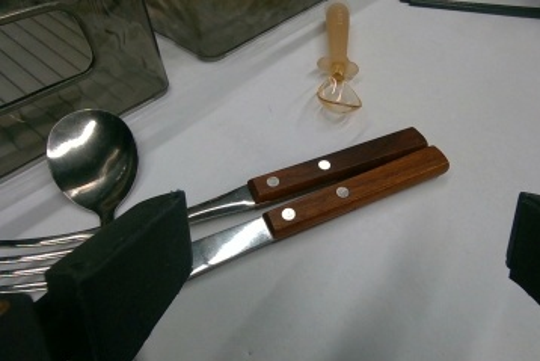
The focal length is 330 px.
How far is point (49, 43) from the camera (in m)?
0.134
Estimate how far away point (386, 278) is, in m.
0.140
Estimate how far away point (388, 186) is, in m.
0.158
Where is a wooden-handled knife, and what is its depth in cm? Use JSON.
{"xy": [362, 188], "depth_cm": 15.5}
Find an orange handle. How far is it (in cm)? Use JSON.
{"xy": [337, 61], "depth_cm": 21.5}
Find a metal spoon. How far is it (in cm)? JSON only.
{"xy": [91, 154], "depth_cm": 14.7}
